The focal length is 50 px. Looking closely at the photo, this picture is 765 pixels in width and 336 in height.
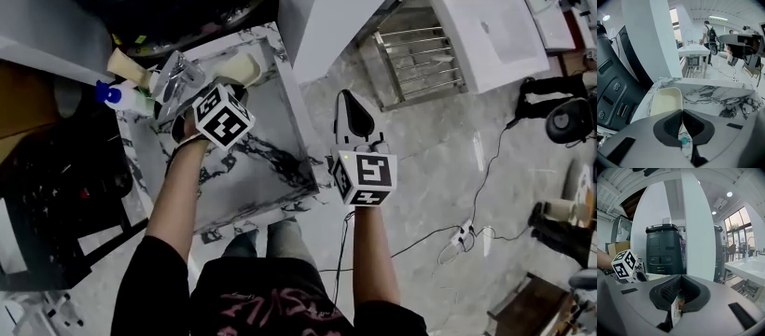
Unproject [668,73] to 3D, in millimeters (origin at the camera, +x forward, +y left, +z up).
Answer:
(311, 84, 69)

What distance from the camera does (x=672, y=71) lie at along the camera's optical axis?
0.335m

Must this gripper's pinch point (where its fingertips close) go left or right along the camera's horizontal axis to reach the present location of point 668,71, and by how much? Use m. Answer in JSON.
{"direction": "left", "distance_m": 0.085}

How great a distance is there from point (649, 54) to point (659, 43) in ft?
0.337

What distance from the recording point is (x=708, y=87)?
146mm

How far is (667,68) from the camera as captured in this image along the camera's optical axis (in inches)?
11.17

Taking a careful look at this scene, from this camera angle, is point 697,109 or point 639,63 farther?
point 639,63

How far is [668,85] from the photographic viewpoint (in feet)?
0.617

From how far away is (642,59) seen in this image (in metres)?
0.280

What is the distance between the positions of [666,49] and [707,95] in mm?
299

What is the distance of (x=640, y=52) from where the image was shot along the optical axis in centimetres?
23.3

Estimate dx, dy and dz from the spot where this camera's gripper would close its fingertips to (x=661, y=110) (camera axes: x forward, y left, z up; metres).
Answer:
(0.016, 0.063, -0.020)

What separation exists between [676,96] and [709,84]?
4.15 inches

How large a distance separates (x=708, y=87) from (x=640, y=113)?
0.750 ft

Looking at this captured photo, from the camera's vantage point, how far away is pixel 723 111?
0.193m

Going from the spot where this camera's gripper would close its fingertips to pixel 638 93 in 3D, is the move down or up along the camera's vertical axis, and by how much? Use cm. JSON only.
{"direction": "down", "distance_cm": 3.2}

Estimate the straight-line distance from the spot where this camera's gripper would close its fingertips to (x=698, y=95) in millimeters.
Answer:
102

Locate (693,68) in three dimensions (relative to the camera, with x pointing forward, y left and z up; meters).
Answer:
(1.300, -0.354, 0.428)

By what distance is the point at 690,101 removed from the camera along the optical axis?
245mm

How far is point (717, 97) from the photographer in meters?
0.167

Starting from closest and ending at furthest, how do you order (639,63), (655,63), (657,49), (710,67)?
(657,49), (655,63), (639,63), (710,67)

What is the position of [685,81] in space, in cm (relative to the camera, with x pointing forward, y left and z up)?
(16.6, -1.5, 0.7)

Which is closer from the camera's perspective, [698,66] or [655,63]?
[655,63]

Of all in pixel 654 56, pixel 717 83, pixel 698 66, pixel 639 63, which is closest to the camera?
pixel 717 83

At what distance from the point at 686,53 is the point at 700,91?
1.987 ft

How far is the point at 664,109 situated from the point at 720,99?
21.7 centimetres

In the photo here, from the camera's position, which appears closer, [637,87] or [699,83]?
[699,83]
